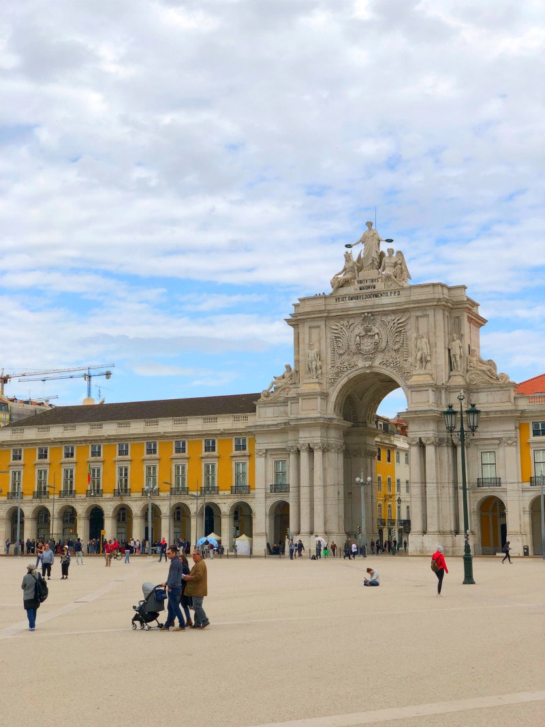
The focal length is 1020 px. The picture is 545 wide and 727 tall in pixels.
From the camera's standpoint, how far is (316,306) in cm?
7750

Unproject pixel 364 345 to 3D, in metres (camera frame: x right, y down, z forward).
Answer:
(6.79, -1.35, 75.12)

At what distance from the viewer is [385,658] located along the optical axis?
1725 cm

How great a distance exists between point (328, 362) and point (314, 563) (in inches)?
776

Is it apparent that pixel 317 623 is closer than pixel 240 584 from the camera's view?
Yes

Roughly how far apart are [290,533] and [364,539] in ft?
24.7

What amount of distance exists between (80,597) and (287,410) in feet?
158

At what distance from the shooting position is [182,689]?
14.6 m

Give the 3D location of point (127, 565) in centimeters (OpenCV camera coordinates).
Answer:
(-820, 1137, 5753)

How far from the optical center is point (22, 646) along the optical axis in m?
19.2

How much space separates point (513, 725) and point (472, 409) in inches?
1101

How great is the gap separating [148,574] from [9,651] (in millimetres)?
27224

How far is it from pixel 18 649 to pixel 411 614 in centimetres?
1049

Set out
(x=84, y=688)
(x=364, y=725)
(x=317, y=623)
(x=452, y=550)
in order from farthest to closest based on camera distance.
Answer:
(x=452, y=550), (x=317, y=623), (x=84, y=688), (x=364, y=725)

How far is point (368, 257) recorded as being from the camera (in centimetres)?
7800

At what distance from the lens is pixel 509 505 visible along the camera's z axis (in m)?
69.8

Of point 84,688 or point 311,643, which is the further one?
point 311,643

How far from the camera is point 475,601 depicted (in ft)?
95.7

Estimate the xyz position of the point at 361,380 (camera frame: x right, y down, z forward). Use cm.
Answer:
(672, 129, 7719)

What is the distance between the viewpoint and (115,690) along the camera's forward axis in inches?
572

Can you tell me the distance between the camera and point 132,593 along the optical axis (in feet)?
110

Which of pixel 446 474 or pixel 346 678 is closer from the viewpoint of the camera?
pixel 346 678

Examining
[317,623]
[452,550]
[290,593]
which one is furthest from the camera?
[452,550]
